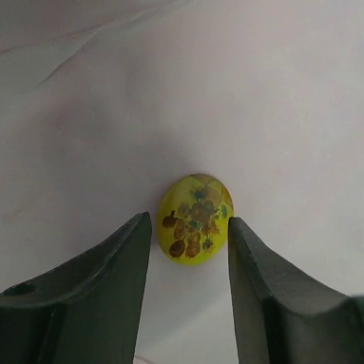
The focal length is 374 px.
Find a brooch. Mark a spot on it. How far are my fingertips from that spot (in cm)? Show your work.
Where the fingertips would meet: at (188, 223), depth ≈ 14.9 cm
Brooch: at (197, 217), depth ≈ 16.8 cm
Ahead = object depth − fingertip depth = 16.8 − 14.9 = 1.9 cm
Right of the fingertips ≈ 0.3 cm
Down from the fingertips ≈ 0.0 cm
Straight-line distance = √(ahead² + right² + down²) = √(1.9² + 0.3² + 0.0²) = 1.9 cm
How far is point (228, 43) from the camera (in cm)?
17.4
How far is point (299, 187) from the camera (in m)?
0.210
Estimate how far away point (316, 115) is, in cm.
20.6
